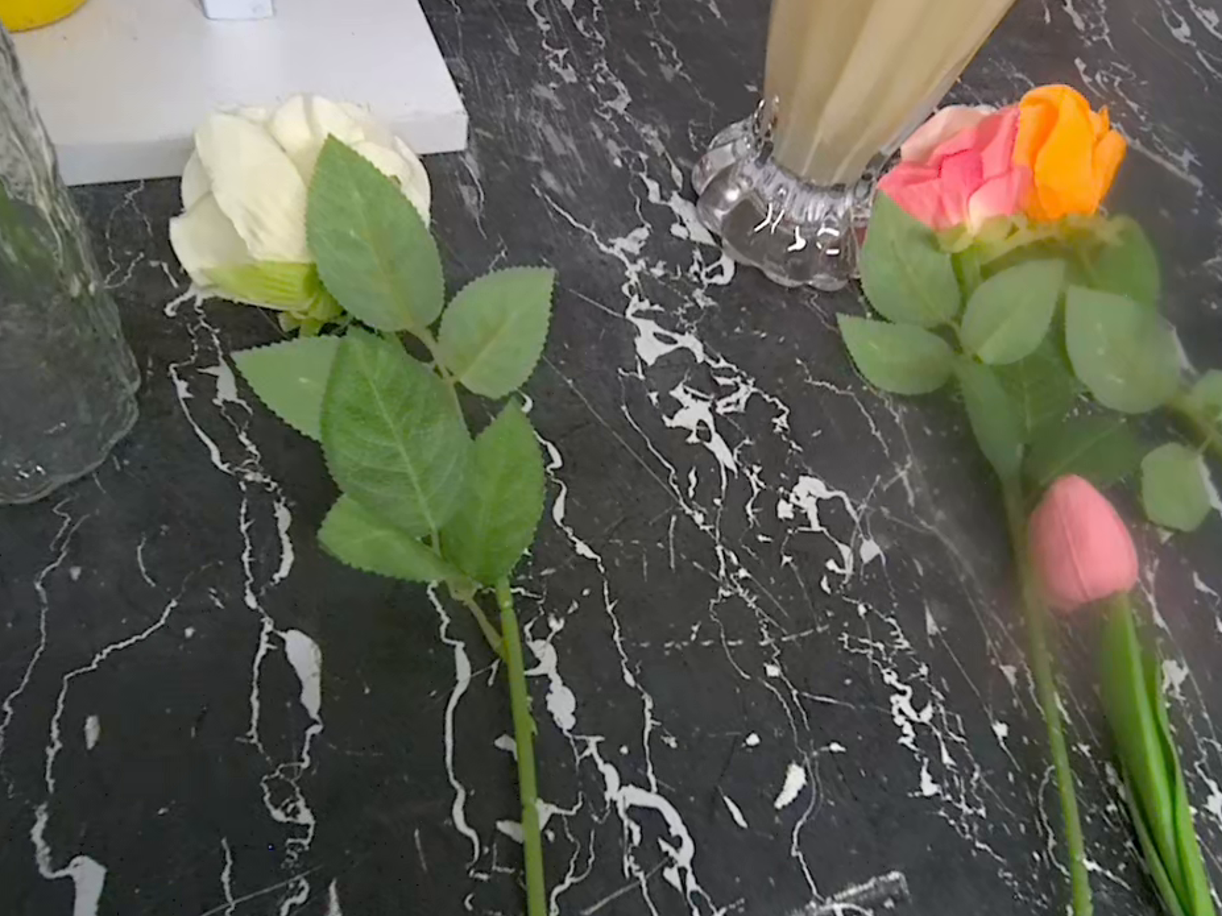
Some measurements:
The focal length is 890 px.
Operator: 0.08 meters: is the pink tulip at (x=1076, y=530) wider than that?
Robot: no
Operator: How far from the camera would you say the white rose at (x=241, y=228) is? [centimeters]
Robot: 28.5 centimeters, roughly.
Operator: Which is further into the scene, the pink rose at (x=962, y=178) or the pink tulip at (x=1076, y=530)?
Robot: The pink rose is the more distant one.
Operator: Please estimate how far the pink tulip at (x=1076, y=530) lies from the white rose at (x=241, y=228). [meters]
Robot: Roughly 0.297 meters in a straight line.
